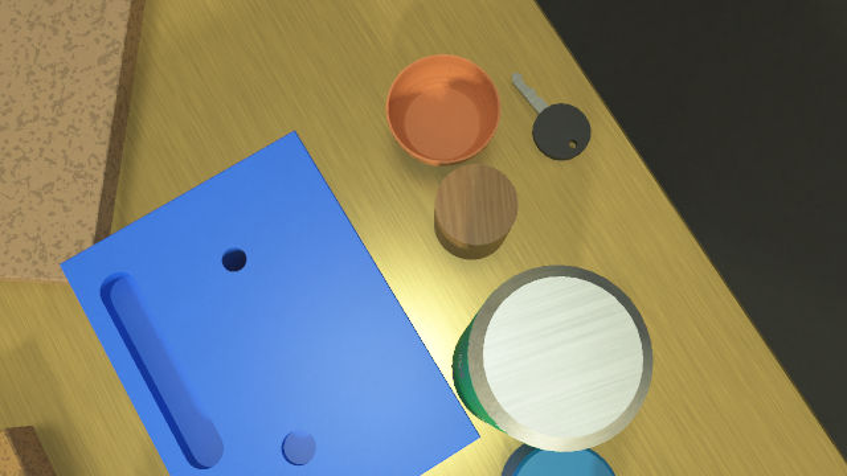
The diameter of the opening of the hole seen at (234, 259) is 0.4 inches.
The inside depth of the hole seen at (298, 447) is 0.2 inches.
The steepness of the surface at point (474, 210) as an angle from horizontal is 0 degrees.
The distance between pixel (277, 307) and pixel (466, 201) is 3.6 inches.
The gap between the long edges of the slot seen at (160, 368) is 0.6 inches.
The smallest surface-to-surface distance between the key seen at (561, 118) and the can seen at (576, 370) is 2.9 inches.
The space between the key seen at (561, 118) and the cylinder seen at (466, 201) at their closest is 1.2 inches.
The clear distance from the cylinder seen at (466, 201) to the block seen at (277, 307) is 1.3 inches.
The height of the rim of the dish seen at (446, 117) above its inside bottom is 0.8 inches.
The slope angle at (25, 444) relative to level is 90 degrees.
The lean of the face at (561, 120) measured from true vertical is 90 degrees.
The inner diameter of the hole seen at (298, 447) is 0.5 inches.
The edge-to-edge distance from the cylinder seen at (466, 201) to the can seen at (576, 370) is 1.0 inches.
